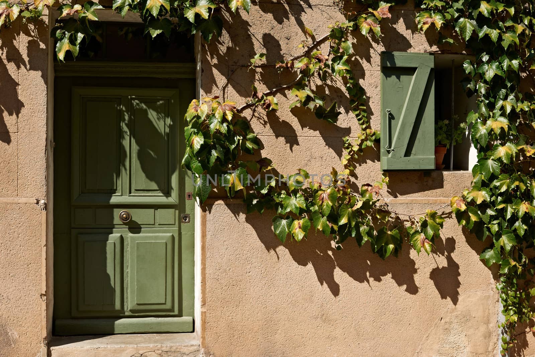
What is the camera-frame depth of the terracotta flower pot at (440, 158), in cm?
382.8
